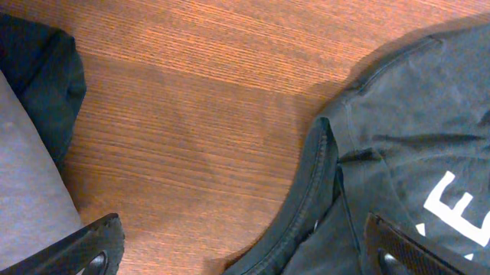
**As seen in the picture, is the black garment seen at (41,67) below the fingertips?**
No.

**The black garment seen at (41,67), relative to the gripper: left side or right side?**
Left.

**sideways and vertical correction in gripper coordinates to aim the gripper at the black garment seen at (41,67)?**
Left 0.139 meters, then up 0.042 meters.

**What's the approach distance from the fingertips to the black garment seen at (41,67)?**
0.101 meters.

